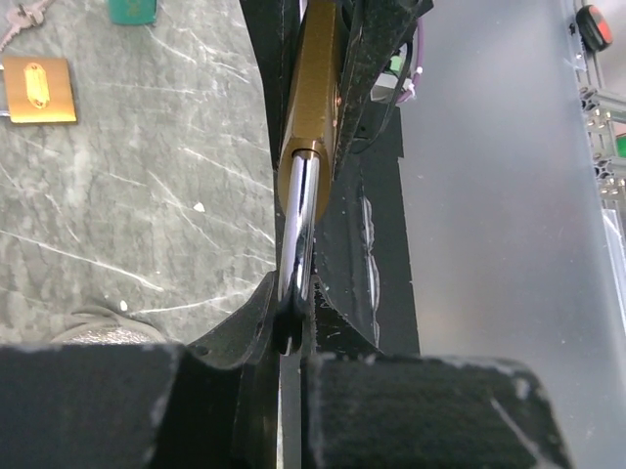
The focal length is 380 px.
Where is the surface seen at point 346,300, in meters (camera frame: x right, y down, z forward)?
(0.036, 0.065, 0.393)

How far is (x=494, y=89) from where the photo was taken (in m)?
0.546

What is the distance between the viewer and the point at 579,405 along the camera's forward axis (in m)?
0.495

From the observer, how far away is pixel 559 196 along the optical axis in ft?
1.833

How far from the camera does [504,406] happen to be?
3.1 centimetres

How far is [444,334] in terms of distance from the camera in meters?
0.431

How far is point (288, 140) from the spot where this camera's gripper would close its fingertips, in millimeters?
63

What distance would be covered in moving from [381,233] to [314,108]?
327 mm

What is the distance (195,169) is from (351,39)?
10.62 inches

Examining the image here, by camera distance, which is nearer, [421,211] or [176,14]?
[176,14]

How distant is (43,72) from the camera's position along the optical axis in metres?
0.309

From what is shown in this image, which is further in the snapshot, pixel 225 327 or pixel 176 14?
pixel 176 14

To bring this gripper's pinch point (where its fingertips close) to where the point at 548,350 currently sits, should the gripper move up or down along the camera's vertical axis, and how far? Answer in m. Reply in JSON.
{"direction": "down", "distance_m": 0.129}

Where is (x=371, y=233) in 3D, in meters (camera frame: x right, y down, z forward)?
(0.064, -0.004, 0.416)

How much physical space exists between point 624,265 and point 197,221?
643 millimetres

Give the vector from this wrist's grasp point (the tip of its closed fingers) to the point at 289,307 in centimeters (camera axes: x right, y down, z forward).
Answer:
(0.0, 0.1, -4.5)

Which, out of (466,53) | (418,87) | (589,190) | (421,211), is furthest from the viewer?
(589,190)

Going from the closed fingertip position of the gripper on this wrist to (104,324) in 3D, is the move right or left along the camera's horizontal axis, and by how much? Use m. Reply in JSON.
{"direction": "left", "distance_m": 0.156}

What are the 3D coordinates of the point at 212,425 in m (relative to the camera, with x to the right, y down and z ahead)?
(-0.012, 0.022, 0.045)

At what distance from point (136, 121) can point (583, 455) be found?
646 millimetres

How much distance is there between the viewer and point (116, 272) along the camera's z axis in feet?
1.042

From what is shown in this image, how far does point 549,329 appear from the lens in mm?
499

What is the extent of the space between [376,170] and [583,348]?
1.264ft

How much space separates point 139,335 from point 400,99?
1.264 feet

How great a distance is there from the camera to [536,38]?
61.3 cm

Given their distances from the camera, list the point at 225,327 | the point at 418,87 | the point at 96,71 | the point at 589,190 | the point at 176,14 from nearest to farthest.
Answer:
the point at 225,327 → the point at 96,71 → the point at 176,14 → the point at 418,87 → the point at 589,190

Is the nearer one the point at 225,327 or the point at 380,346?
the point at 225,327
